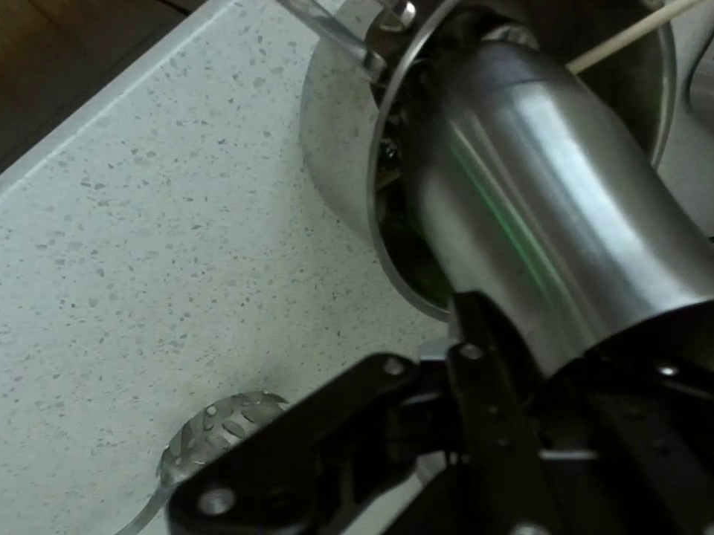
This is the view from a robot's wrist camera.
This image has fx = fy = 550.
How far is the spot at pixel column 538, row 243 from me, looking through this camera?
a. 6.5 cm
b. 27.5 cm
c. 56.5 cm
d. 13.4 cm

d.

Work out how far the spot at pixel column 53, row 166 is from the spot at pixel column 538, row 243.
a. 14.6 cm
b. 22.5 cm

b.

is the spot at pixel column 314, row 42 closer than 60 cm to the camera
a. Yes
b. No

a.

